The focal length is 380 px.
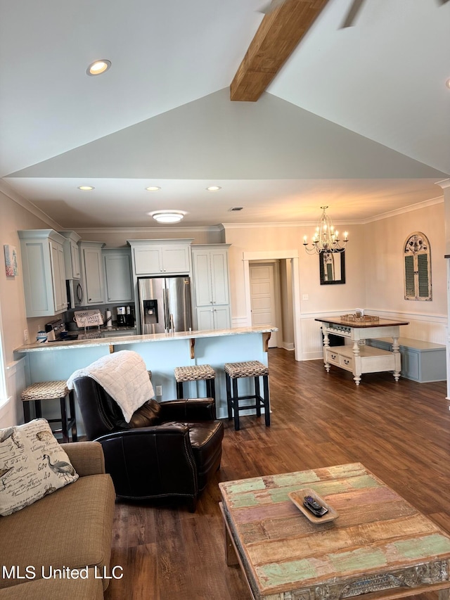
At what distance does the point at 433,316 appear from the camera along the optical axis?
560 centimetres

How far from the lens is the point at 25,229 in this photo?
416cm

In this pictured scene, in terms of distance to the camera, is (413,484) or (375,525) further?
(413,484)

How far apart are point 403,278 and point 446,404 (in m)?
2.50

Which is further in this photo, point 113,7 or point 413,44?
point 413,44

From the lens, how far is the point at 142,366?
3109 mm

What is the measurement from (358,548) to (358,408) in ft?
10.2

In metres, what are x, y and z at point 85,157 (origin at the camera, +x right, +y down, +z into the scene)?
(-1.28, -1.30, 3.46)

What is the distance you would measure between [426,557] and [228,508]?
2.74 ft

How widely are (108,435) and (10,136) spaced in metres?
2.25

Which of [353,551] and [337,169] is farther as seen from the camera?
[337,169]

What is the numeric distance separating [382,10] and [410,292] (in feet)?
14.4

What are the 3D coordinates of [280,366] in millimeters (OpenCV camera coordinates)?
(995, 1189, 6742)

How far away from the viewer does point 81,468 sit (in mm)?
2119

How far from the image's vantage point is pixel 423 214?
18.7 ft

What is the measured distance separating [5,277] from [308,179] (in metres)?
3.08

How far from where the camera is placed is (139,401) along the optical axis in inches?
112

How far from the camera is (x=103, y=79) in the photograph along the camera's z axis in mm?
2582

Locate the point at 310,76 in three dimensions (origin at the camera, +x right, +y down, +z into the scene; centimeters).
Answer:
(77, -201, 340)

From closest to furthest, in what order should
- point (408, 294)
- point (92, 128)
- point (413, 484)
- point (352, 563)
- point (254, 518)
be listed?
point (352, 563)
point (254, 518)
point (413, 484)
point (92, 128)
point (408, 294)

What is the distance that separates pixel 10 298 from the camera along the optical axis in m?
3.44

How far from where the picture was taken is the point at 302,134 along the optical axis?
12.9 ft

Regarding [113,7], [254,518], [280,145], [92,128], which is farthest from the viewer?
[280,145]
